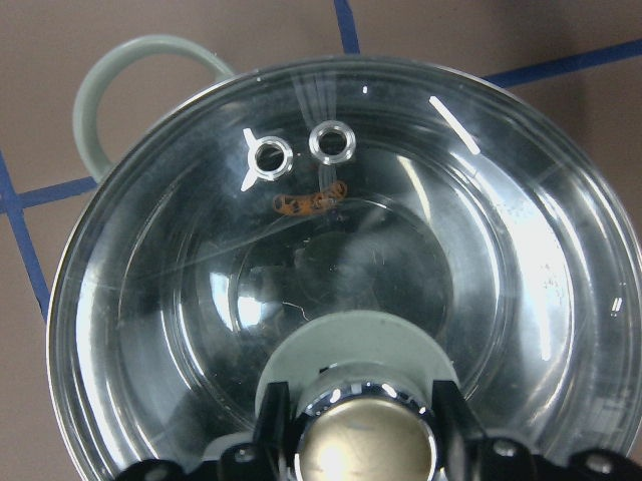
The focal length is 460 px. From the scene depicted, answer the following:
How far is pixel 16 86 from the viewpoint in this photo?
0.963ft

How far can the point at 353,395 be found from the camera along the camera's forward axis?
13.4 cm

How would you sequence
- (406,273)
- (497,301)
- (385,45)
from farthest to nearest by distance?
(385,45) → (406,273) → (497,301)

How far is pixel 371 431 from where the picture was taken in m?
0.132

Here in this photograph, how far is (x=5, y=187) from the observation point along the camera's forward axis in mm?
304

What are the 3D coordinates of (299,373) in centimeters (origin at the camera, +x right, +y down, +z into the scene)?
(-0.9, 4.4, 15.4)

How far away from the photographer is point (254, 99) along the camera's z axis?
0.176 m

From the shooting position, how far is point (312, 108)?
183 mm

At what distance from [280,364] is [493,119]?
0.390 ft

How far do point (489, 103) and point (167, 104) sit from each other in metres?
0.206

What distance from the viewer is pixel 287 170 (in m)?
0.209

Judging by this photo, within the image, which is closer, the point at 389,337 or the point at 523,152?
the point at 389,337

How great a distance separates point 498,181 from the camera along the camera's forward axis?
0.195m

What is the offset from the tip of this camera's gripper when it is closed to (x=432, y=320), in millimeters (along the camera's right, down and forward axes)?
(48, -13, 99)

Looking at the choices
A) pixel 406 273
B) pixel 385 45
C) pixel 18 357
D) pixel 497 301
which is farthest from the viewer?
pixel 18 357

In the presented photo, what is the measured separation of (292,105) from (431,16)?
0.516 ft

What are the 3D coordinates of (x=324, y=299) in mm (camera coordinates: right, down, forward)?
(-1, 33, 259)

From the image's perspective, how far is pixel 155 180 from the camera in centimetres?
18.4

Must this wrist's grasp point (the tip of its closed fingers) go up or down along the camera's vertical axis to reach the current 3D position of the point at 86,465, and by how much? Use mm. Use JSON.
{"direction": "down", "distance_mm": 33}

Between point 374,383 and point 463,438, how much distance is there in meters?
0.028

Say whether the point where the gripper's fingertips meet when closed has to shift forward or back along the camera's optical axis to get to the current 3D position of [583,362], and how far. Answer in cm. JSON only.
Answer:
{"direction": "forward", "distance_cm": 3.6}

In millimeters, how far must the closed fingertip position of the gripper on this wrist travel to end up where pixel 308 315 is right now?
102

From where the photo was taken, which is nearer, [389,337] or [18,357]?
[389,337]

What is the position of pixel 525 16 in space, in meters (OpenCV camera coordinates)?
(0.124, -0.139, 0.287)

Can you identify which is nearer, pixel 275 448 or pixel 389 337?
pixel 275 448

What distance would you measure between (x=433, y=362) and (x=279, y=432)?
59 mm

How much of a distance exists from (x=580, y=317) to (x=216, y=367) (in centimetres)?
17.5
